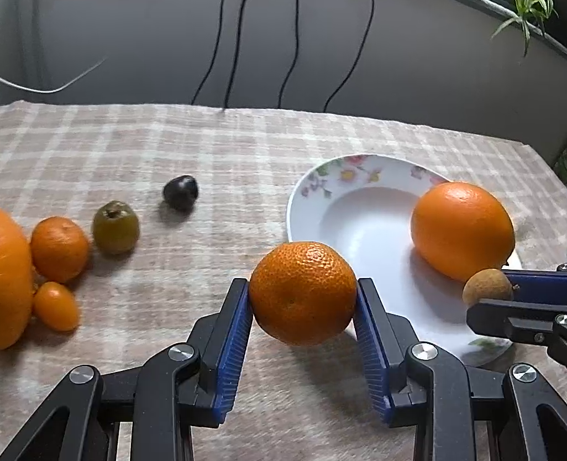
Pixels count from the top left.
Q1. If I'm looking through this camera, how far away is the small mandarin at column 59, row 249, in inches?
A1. The camera is 6.3 in from the small mandarin at column 59, row 249.

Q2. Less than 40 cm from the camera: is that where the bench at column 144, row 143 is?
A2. yes

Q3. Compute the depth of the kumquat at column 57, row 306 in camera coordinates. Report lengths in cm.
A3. Around 14.8 cm.

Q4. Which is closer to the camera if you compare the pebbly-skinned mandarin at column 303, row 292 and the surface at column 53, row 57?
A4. The pebbly-skinned mandarin at column 303, row 292, it seems.

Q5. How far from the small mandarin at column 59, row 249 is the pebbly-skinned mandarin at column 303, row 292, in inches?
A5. roughly 5.6 in

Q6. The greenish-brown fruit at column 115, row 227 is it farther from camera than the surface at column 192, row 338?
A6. yes

